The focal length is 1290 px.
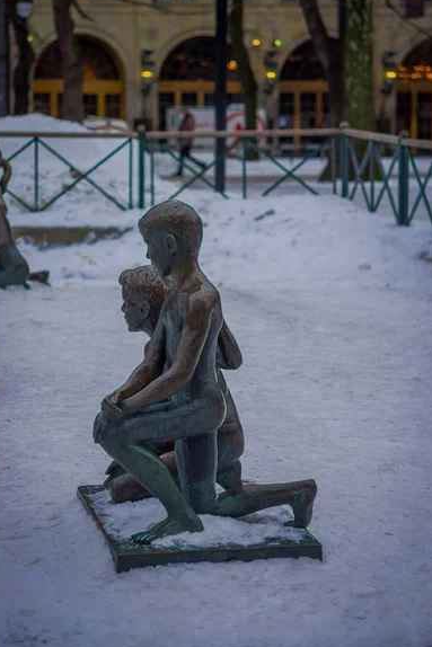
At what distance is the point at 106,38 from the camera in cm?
4146

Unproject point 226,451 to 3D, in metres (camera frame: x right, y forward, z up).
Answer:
(0.04, 5.08, -0.51)

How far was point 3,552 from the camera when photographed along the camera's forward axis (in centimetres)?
490

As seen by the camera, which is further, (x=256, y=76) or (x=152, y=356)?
(x=256, y=76)

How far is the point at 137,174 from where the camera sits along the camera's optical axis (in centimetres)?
1983

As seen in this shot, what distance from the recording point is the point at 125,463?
188 inches

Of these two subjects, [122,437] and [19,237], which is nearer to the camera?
[122,437]

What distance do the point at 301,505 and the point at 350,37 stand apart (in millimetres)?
18034

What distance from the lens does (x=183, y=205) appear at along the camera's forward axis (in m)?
4.70

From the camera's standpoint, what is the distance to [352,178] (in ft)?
74.8

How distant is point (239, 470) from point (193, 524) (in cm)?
37

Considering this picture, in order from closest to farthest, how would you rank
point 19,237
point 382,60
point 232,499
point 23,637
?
1. point 23,637
2. point 232,499
3. point 19,237
4. point 382,60

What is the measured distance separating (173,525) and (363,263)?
8323mm

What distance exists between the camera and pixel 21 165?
17916 millimetres

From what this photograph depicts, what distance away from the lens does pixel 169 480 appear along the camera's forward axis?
4.80 meters

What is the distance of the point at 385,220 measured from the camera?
14786mm

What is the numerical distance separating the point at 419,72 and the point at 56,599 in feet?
132

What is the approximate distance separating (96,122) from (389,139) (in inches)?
620

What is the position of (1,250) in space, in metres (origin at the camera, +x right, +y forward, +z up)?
(-1.75, 10.47, 0.59)

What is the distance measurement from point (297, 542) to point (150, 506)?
2.17 ft

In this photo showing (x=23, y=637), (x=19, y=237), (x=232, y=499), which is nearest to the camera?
(x=23, y=637)

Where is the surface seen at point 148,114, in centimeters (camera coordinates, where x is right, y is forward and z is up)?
(-218, 4143, 674)
